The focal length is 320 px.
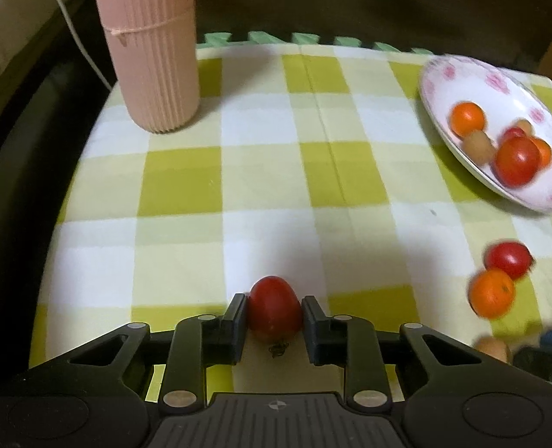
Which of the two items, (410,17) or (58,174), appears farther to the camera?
(410,17)

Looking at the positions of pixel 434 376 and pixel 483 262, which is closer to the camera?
pixel 434 376

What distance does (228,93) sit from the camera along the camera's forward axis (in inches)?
9.85

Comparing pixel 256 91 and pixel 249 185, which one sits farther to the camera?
pixel 256 91

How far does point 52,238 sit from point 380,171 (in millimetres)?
232

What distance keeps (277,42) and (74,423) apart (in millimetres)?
334

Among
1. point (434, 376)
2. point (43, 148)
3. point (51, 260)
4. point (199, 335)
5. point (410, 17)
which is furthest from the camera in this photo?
point (410, 17)

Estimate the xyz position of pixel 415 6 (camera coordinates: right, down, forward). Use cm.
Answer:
(14.8, -23.2, 26.2)

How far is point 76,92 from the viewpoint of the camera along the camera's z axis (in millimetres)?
225

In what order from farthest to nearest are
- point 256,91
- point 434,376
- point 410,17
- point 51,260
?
point 410,17, point 256,91, point 51,260, point 434,376

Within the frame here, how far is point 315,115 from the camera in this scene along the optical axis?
0.244 meters

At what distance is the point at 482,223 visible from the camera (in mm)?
207

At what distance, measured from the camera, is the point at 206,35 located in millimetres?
293

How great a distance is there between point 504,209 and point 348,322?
0.201 metres

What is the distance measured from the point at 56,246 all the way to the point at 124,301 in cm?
6.5

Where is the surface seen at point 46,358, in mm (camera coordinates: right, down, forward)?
(-132, 77, 139)

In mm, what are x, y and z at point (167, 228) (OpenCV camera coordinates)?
(-65, 2, 188)

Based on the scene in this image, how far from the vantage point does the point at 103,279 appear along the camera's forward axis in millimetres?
168

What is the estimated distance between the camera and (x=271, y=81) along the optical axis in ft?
0.852

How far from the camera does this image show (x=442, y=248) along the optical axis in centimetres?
19.5

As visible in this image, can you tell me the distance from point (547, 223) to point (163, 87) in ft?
1.062

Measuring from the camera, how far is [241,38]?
299 millimetres
